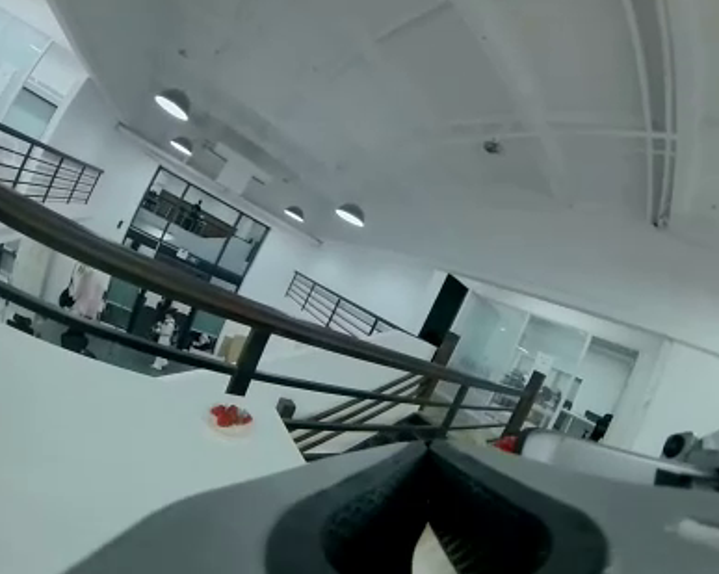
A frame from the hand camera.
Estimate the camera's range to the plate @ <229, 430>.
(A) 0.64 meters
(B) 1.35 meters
A
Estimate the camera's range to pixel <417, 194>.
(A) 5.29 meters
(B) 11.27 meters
A
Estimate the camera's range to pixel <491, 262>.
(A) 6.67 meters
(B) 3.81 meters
B
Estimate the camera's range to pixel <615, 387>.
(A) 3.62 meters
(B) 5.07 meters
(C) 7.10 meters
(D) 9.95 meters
A
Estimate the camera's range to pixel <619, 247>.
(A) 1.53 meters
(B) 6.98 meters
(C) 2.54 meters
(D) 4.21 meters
C
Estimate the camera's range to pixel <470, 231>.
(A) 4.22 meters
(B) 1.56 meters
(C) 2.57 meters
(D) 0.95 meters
A
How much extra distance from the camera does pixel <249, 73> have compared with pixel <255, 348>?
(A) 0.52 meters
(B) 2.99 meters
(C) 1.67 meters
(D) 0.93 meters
B
